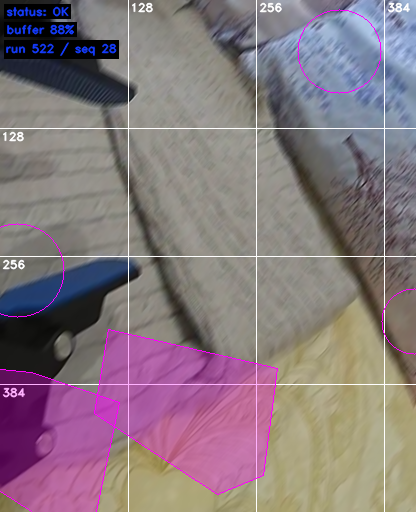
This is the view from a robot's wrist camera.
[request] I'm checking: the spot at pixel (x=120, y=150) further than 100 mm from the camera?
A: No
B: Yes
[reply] B: Yes
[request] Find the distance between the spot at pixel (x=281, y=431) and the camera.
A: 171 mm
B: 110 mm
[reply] A: 171 mm
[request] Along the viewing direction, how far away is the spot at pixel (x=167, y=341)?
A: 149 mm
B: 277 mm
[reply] A: 149 mm
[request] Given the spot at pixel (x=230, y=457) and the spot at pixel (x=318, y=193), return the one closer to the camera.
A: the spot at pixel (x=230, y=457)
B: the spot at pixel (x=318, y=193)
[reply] A: the spot at pixel (x=230, y=457)
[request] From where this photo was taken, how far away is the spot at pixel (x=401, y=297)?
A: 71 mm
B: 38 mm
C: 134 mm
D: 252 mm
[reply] D: 252 mm
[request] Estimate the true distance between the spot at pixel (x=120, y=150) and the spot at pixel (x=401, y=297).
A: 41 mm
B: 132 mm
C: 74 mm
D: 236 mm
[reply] D: 236 mm
